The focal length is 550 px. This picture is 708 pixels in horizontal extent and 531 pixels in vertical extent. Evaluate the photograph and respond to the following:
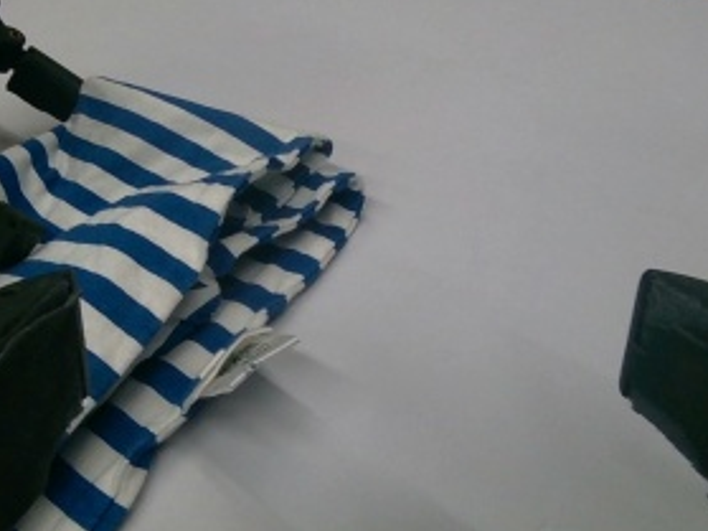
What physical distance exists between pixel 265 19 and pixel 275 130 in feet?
0.519

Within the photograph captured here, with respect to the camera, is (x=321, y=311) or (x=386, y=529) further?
(x=321, y=311)

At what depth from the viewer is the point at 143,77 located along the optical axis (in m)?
0.292

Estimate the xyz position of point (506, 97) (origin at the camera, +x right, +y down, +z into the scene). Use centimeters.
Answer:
(6.7, -7.4, 24.8)

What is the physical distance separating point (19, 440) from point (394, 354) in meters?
0.109

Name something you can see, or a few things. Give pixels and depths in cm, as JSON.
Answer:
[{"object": "small white label", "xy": [247, 356], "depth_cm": 15.0}]

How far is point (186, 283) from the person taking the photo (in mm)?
158

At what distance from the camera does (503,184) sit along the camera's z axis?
20.7 centimetres

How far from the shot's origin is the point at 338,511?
0.131 meters

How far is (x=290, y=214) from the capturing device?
191 millimetres

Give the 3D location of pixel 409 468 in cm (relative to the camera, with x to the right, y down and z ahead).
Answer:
(1.3, 4.9, 13.7)

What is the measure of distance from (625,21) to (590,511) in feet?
0.833

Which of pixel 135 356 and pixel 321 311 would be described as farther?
pixel 321 311

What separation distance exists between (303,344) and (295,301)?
0.018 metres

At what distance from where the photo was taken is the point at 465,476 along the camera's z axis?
0.135 m

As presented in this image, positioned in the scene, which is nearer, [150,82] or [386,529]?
[386,529]

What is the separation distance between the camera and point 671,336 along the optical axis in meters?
0.084

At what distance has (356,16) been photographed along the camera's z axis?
0.320m
